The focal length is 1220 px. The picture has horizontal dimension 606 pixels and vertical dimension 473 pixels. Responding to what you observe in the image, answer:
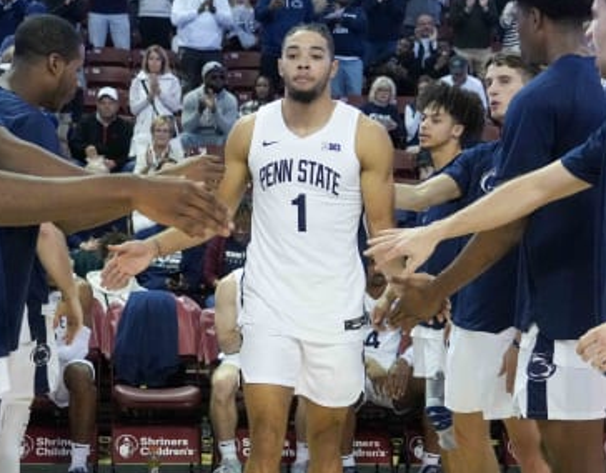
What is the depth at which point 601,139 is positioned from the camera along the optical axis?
344cm

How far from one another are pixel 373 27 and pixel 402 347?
735 centimetres

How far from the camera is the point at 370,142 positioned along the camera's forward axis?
4.54m

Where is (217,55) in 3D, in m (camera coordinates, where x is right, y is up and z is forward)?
(-0.94, 1.97, 13.35)

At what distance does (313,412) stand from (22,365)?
43.1 inches

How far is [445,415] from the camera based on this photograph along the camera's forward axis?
6501mm

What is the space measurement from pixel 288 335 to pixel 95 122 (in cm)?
640

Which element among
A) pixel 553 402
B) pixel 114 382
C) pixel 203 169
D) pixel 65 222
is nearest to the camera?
pixel 65 222

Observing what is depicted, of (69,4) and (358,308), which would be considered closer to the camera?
(358,308)

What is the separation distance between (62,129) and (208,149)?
1.38 metres

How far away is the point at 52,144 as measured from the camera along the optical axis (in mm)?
4306

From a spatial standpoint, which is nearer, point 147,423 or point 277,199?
point 277,199

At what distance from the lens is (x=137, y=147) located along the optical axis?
10654 millimetres

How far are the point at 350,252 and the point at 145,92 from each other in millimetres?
7166

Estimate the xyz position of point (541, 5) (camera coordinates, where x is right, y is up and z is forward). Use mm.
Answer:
(829, 800, 4266)

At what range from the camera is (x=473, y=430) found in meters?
5.21

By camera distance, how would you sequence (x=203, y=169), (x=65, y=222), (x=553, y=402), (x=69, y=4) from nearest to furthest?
(x=65, y=222) < (x=203, y=169) < (x=553, y=402) < (x=69, y=4)

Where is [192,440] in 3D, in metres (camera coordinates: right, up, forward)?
(-0.65, -1.19, 7.10)

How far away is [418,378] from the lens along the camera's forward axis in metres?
7.09

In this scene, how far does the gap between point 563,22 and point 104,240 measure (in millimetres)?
4535

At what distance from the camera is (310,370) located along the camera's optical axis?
14.8ft

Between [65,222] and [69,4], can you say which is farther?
[69,4]

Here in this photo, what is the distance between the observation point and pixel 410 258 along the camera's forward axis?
3.87m
